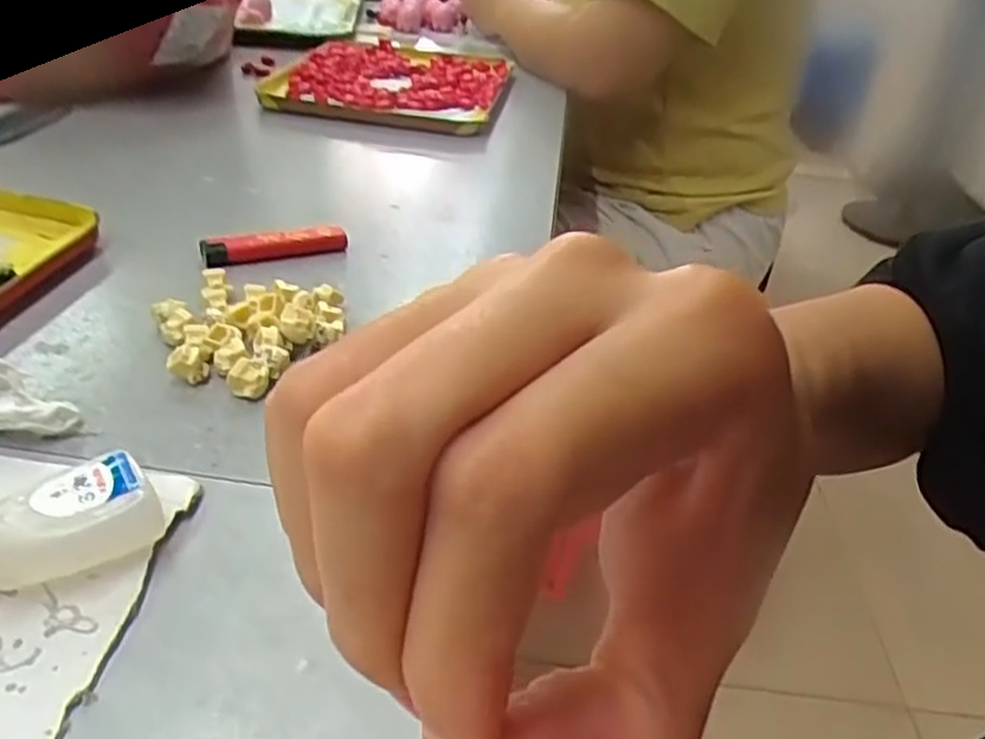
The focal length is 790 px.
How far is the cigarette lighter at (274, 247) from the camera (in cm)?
44.5
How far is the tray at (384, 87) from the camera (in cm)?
76.7
